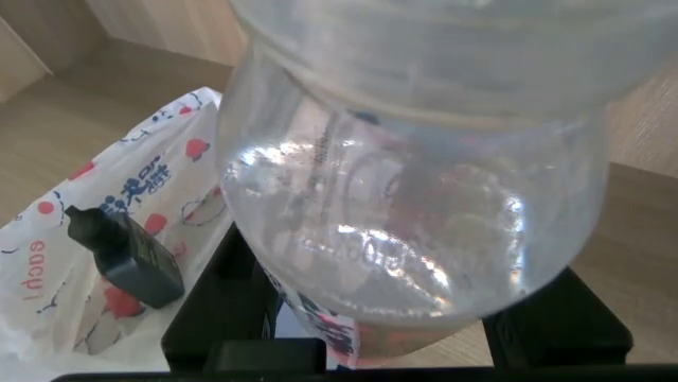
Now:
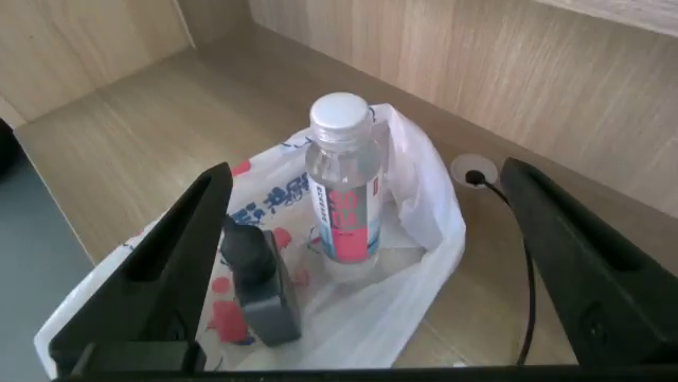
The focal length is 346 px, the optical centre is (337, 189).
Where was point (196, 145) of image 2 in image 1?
[73, 166]
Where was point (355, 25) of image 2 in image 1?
[194, 23]
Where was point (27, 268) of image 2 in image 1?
out of view
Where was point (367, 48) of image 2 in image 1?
[211, 41]
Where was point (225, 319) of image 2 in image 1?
[117, 301]
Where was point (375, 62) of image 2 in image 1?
[223, 52]
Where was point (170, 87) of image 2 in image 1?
[36, 118]
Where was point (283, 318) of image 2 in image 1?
[150, 277]
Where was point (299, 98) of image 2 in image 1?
[166, 100]
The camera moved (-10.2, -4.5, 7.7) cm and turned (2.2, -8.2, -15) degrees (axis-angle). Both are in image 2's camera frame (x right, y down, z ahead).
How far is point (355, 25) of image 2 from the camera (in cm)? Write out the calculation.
In image 1: (194, 23)
Lens distortion: small
Without the rotation = (194, 23) rotated by (-2.2, 8.2, 15) degrees = (293, 22)
Parallax in x = 293 − 355 = -62 px
Pixels from centre = 293 − 337 = -44 px
Depth = (focal length × move right − pixels from centre × move ahead) / parallax = (346 × (-10.2) − (-44) × 7.7) / (-62) = (-3529.2 − (-338.8)) / (-62) = -3190.4 / (-62) = 51.5 cm
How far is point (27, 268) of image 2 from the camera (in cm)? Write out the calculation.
In image 1: out of view, so can't triangulate
Depth by eye ≈ 111.6 cm
